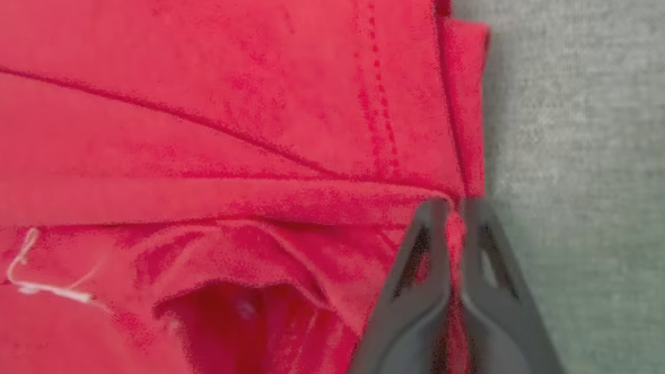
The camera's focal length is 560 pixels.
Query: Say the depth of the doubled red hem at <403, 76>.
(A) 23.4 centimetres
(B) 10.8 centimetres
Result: B
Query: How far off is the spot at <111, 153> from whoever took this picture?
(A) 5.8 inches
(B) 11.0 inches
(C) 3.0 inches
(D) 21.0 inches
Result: A
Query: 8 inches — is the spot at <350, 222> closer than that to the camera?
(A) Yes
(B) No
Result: A
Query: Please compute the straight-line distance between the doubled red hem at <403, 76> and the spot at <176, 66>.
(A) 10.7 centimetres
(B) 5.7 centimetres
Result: B
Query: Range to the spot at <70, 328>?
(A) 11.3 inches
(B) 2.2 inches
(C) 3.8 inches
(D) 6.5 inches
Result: D
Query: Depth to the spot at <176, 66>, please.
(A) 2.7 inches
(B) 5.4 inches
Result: B
